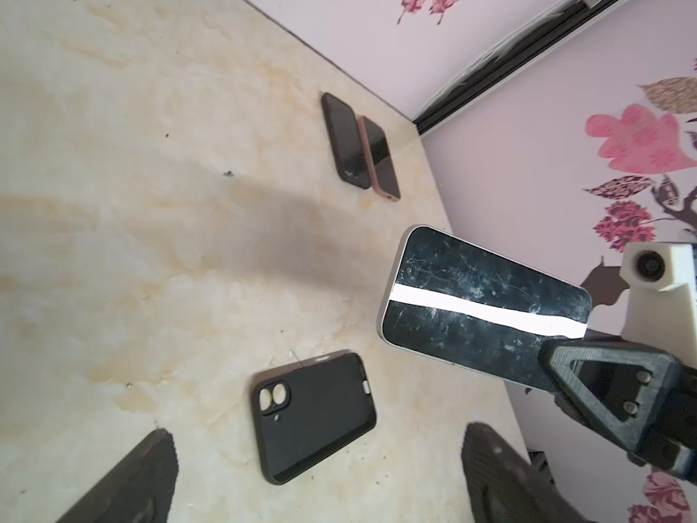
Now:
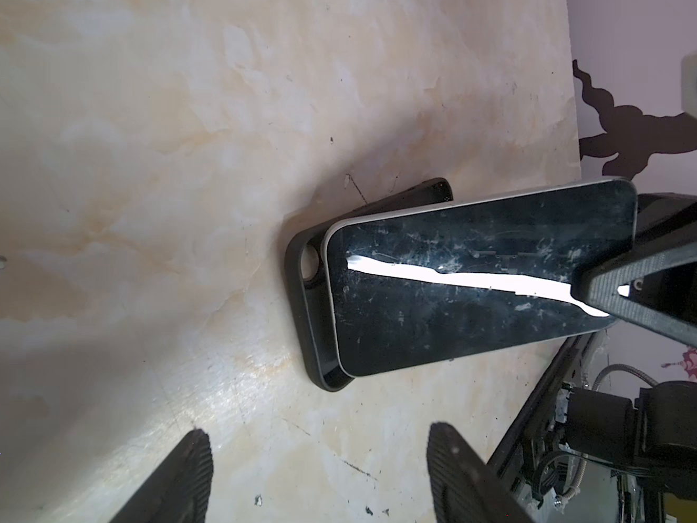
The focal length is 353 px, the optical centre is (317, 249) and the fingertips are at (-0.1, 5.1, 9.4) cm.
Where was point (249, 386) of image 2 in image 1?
[225, 470]
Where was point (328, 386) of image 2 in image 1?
[276, 481]
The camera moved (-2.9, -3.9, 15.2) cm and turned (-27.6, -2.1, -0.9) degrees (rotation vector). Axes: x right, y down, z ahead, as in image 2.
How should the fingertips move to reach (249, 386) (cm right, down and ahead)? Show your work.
Match in image 1: (225, 470)
Lens distortion: small, but non-square pixels can throw off triangulation
Depth by eye ≈ 14.6 cm
Right of the camera ≈ -2.8 cm
Down from the camera ≈ 5.3 cm
Offset = (right, down, depth) - fingertips = (-2.8, 5.3, 14.6) - (-0.1, 5.1, 9.4) = (-2.7, 0.2, 5.2) cm
Is that point where the fingertips would close? no
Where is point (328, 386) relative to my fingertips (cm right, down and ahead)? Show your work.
Match in image 1: (276, 481)
Lens distortion: small, but non-square pixels can throw off triangulation
Depth by eye ≈ 16.7 cm
Right of the camera ≈ 0.5 cm
Down from the camera ≈ 6.1 cm
Offset = (right, down, depth) - fingertips = (0.5, 6.1, 16.7) - (-0.1, 5.1, 9.4) = (0.6, 1.0, 7.3) cm
Is that point where the fingertips would close? no
